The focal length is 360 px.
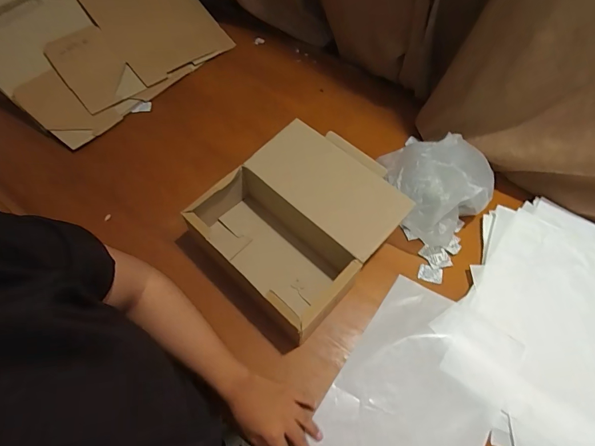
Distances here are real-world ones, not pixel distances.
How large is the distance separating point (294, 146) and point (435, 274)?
0.339m

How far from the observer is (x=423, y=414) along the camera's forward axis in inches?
20.47

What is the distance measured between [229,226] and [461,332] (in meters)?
0.429

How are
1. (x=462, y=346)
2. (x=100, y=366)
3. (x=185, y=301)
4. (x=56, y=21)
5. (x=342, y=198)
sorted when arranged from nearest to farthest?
(x=100, y=366) < (x=185, y=301) < (x=462, y=346) < (x=342, y=198) < (x=56, y=21)

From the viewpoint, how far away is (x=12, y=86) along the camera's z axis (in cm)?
74.1

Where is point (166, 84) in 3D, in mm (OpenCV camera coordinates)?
(-306, -323, 840)

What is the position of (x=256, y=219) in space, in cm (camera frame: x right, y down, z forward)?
(-7.5, -0.6, 66.5)

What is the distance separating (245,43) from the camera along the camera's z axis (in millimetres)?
949

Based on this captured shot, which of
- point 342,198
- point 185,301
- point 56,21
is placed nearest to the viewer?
point 185,301

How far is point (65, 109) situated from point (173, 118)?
0.214m

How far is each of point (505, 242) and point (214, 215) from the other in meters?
0.521

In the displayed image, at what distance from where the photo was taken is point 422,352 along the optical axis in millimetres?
560

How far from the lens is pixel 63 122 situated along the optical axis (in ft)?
2.438

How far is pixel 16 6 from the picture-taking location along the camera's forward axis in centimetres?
74.9

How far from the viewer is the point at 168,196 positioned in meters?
0.693

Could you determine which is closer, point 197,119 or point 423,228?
point 423,228

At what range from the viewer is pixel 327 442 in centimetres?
50.3

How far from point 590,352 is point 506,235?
0.697 ft

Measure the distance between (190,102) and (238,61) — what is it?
0.592ft

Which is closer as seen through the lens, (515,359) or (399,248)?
(515,359)

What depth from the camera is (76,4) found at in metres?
0.811

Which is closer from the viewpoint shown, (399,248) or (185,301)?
(185,301)

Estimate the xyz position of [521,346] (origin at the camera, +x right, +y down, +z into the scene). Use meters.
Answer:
(0.344, 0.190, 0.553)
